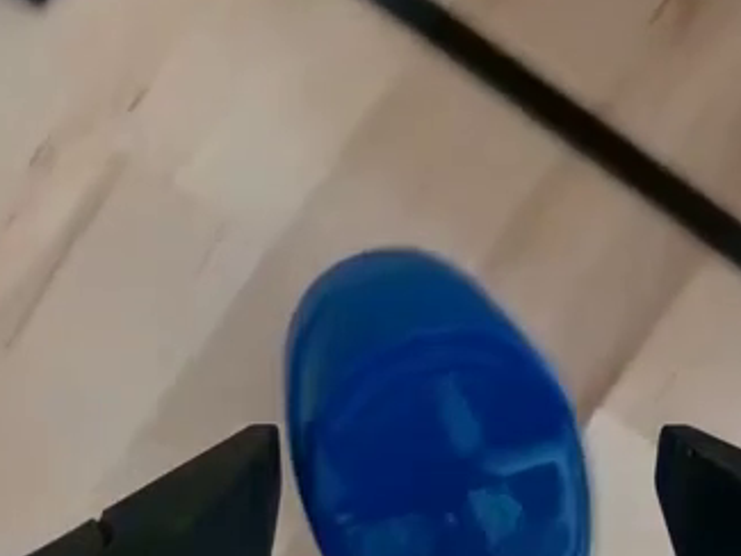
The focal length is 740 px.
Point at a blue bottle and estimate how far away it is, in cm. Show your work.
Position in the image: (436, 454)
Edges: (301, 496), (575, 423)
Size in the image = √((575 - 301)² + (496 - 423)²) = 284 px
Actual size ≈ 3.7 cm
Depth = focal length · actual size / size in the image = 740 · 3.7 / 284 = 9.6 cm
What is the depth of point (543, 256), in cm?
19.2
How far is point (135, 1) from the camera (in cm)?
19.1
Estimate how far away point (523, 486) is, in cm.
9.4
